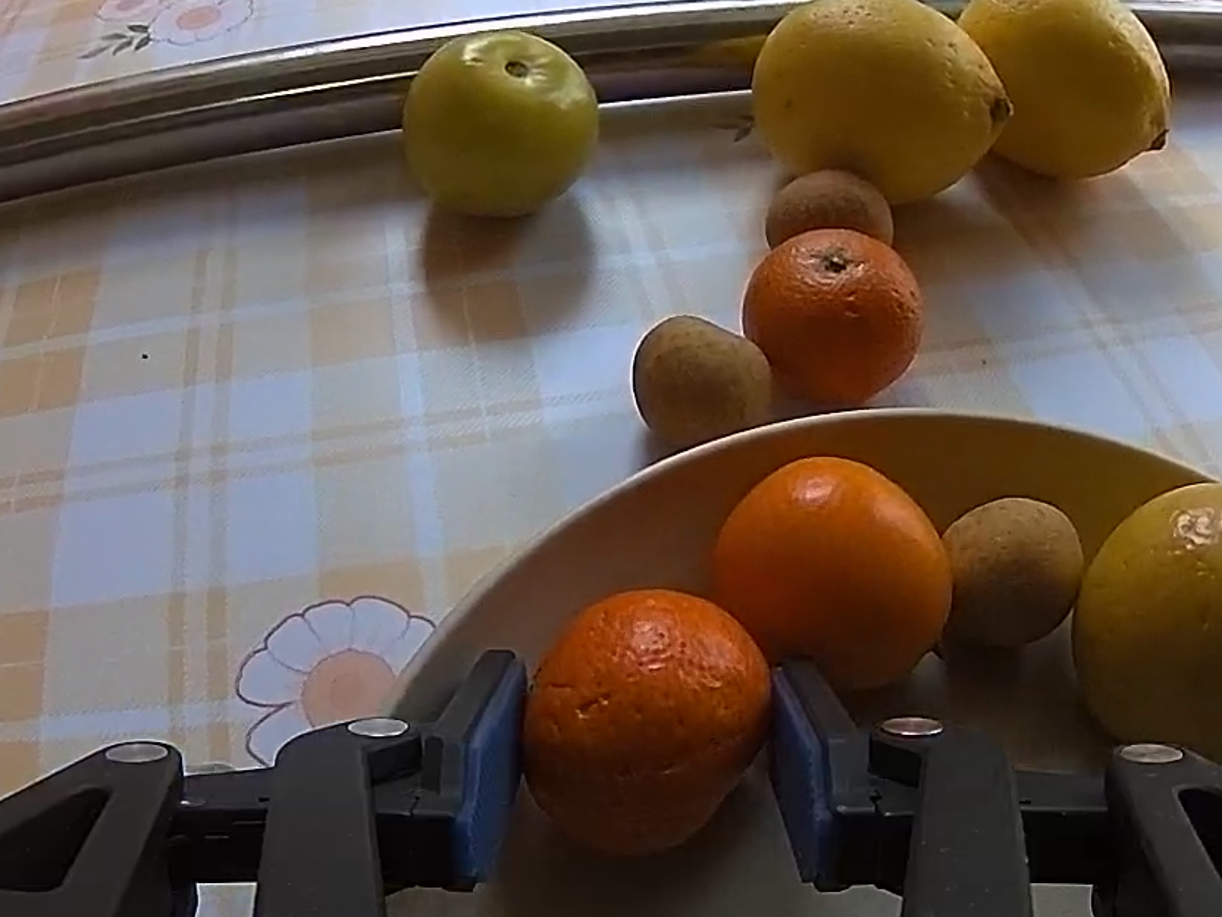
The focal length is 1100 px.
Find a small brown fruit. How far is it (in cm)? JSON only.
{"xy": [1015, 556], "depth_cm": 17.6}
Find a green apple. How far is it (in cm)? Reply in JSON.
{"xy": [501, 112], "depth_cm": 24.5}
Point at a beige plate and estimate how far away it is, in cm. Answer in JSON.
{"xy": [721, 907], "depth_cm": 15.9}
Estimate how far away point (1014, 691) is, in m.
0.18
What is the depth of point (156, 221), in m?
0.27
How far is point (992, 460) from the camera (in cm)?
19.4
